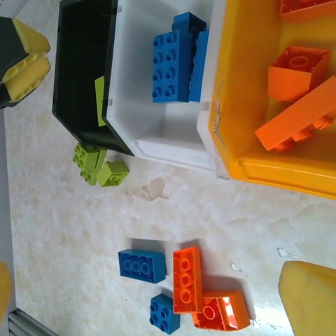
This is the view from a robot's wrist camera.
<question>How far must I translate sideways so my jaws align with the orange-yellow bin located at (283, 175) in cm? Just the number. Use signs: + is left.</question>
<answer>-10.3</answer>
<question>Would a 6.8 cm advance of the TCP along its approach vector fall short of the orange-yellow bin located at (283, 175)? (Y/N)</question>
<answer>Y</answer>
